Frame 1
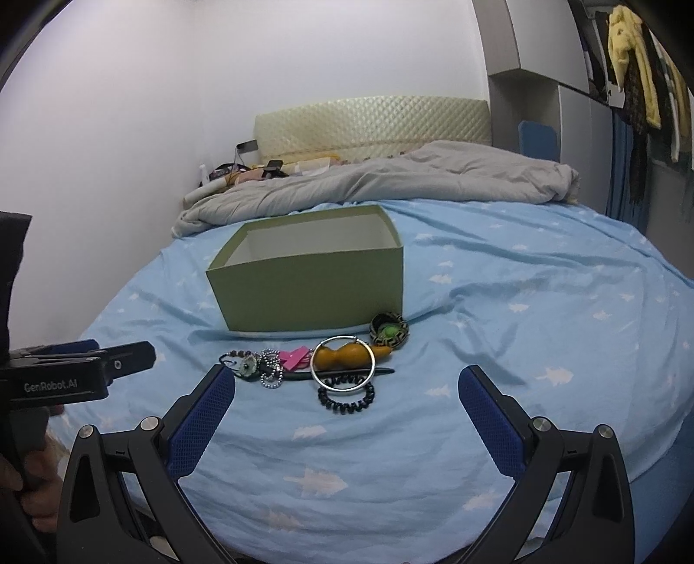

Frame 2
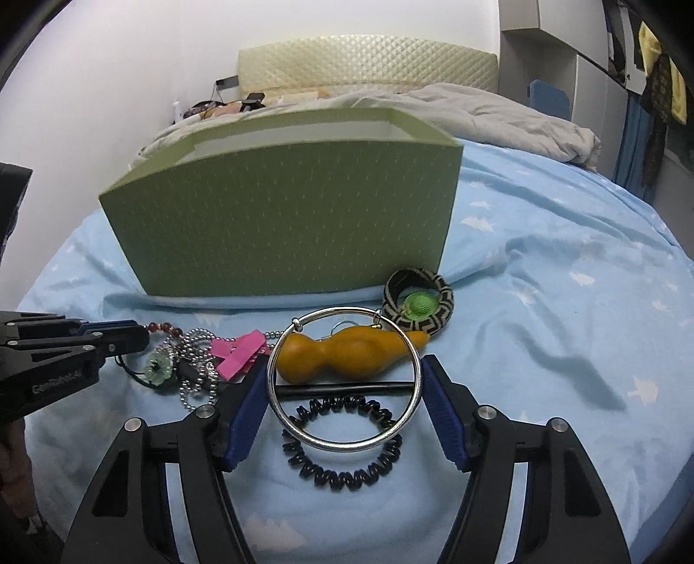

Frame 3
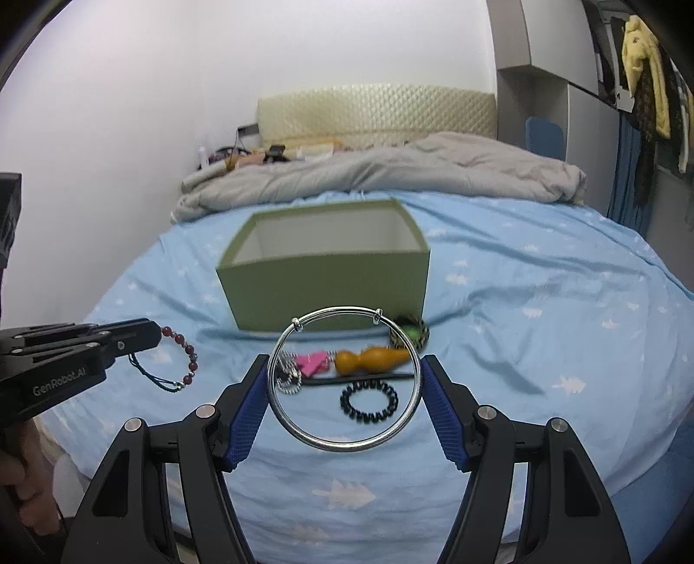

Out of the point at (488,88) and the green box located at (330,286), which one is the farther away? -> the point at (488,88)
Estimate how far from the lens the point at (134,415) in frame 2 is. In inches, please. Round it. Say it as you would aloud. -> five inches
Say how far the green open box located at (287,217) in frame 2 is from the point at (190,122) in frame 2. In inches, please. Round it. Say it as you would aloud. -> sixty-four inches
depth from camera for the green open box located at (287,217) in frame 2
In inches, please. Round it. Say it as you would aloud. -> six inches
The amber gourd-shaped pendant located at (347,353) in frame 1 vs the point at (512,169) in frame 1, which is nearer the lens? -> the amber gourd-shaped pendant located at (347,353) in frame 1
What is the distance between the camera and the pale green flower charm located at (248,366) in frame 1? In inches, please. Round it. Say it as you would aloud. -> eleven inches
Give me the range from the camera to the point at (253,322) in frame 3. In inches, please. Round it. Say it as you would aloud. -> thirteen inches
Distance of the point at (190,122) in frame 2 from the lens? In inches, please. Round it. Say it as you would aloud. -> forty-five inches
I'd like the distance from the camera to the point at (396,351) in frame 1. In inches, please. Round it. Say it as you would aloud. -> twelve inches
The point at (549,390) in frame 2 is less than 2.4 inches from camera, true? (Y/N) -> N
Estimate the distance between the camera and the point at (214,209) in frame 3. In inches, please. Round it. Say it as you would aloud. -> thirty-two inches
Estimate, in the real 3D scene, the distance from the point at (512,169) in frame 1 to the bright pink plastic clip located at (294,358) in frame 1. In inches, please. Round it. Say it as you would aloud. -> forty-one inches
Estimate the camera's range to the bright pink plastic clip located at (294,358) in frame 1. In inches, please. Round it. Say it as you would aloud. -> twelve inches
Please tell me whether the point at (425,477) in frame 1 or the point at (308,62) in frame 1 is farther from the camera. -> the point at (308,62) in frame 1
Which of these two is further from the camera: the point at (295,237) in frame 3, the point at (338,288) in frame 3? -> the point at (295,237) in frame 3
